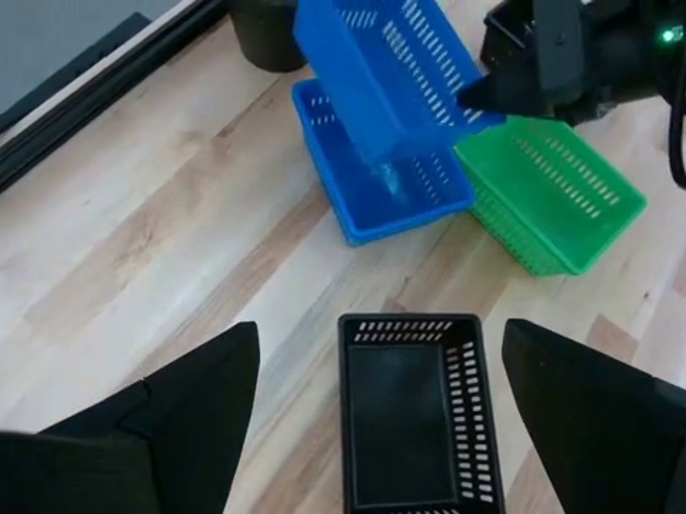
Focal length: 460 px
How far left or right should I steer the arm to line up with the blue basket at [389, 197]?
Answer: right 1.4 inches
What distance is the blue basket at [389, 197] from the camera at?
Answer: 17.1 inches
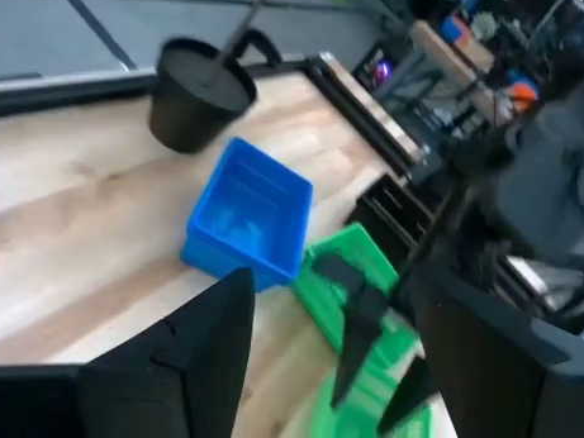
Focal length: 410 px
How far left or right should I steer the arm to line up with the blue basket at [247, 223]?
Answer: left 2.7 inches
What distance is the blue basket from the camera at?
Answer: 19.1 inches
